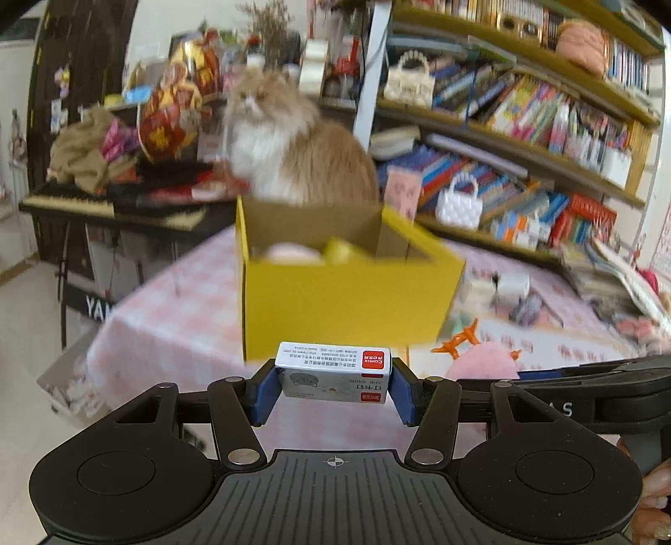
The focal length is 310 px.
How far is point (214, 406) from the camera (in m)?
0.08
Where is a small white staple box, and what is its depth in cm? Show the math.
Position in the image: (334, 371)
Edge pixels: (278, 369), (389, 376)
Apparent span = sqrt((389 - 278)**2 + (376 - 369)**2) = 111 px
True span ~ 4.8 cm
Distance from the camera = focal length * true span / apparent span = 310 * 4.8 / 111 = 13.4 cm
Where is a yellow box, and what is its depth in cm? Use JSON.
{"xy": [348, 302], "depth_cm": 30.6}
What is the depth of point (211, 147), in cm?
88.6
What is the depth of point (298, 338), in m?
0.31
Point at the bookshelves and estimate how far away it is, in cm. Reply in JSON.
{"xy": [545, 126], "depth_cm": 66.3}
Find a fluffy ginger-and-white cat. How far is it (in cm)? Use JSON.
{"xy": [289, 143], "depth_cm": 53.2}
